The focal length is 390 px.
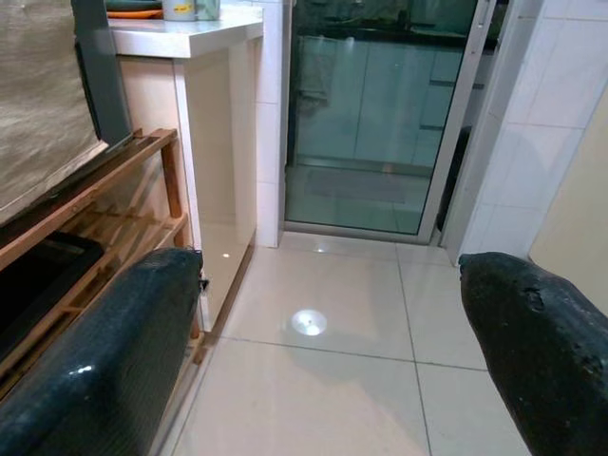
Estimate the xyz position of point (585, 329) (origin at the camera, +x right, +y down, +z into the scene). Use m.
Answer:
(0.047, 0.017, 0.063)

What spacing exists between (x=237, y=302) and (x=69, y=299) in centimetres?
63.9

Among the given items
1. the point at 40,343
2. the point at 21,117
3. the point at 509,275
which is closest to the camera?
the point at 509,275

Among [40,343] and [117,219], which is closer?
[40,343]

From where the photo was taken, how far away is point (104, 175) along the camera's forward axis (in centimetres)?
53.2

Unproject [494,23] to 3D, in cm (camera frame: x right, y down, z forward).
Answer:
(58.2, -60.0, 114.3)

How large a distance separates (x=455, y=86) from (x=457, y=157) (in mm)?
245

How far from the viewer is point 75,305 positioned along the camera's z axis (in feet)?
1.919

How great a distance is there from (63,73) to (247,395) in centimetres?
77.4

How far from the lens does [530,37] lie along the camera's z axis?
3.319ft

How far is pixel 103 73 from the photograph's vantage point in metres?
0.525

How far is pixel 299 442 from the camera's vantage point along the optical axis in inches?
33.11

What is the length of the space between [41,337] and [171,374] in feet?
1.865

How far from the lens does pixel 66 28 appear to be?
443 mm

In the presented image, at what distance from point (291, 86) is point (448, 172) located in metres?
0.635

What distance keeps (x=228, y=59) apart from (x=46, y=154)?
0.548m

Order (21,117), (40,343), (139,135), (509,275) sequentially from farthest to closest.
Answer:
(139,135) > (40,343) > (21,117) > (509,275)

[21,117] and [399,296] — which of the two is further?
[399,296]

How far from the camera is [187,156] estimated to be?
74.4cm

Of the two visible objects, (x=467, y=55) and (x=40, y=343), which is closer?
(x=40, y=343)

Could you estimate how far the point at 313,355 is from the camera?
102.5 centimetres

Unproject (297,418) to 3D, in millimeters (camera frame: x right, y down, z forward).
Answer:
(-6, 449, 882)

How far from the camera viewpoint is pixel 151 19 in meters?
0.904
